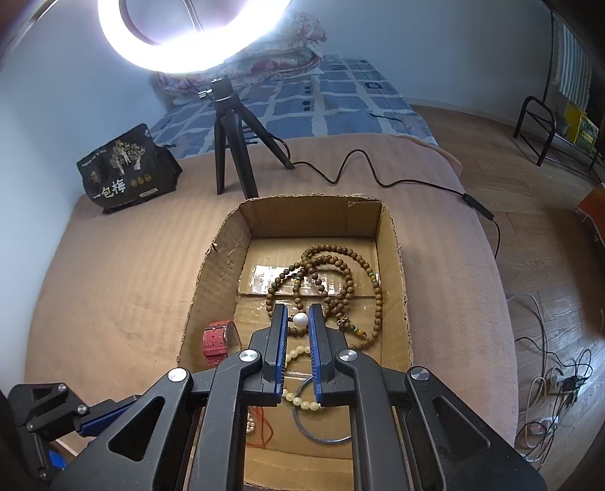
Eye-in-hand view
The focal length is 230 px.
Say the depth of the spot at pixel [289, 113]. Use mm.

That's 540 mm.

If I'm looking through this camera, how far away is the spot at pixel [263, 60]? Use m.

About 0.696 m from the camera.

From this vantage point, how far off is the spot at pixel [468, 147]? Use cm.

Around 85.5 cm.

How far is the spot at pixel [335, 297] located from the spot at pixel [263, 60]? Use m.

It's about 0.957 m.

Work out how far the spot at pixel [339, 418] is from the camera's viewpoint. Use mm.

The spot at pixel [339, 418] sits about 161 mm away.

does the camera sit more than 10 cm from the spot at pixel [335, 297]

yes

